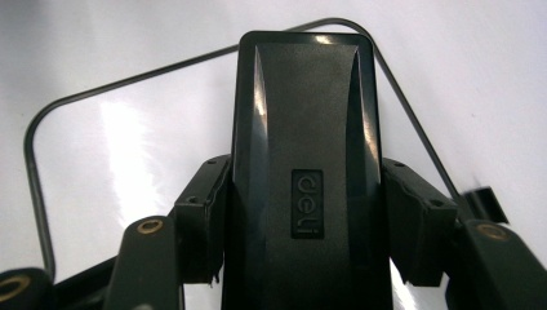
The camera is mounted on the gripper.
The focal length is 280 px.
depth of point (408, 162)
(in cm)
12.3 cm
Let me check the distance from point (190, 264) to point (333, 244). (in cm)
3.5 cm
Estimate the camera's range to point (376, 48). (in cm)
14.0 cm
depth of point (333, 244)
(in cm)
7.2 cm
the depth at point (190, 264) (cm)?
6.4 cm
